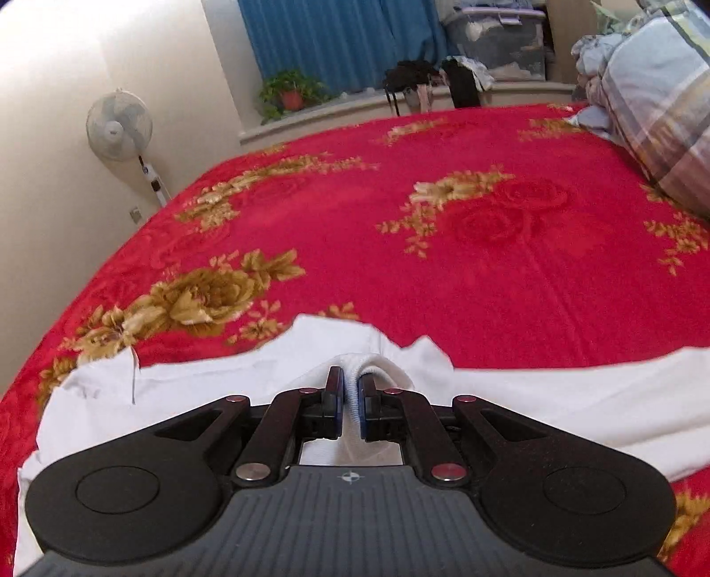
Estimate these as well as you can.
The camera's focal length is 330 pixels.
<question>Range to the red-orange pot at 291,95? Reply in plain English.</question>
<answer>Estimated at 182.5 centimeters.</answer>
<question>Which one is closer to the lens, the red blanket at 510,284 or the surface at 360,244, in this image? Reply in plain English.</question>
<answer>The red blanket at 510,284 is closer to the camera.</answer>
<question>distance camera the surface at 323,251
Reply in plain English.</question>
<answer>46.9 centimeters or so.</answer>
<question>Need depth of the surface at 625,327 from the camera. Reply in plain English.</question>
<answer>Looks like 24.1 centimeters.</answer>
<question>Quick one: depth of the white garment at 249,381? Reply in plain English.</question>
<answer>The depth is 29.1 centimeters.</answer>
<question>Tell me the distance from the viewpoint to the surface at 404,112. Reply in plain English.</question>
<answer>Approximately 155.8 centimeters.</answer>
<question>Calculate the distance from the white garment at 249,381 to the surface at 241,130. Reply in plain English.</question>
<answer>Roughly 183.1 centimeters.</answer>
